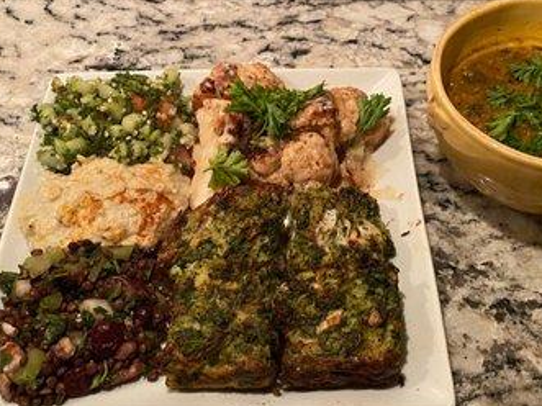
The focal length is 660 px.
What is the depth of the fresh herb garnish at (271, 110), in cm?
42.3
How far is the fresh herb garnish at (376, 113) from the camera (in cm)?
43.1
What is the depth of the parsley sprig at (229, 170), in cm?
39.9
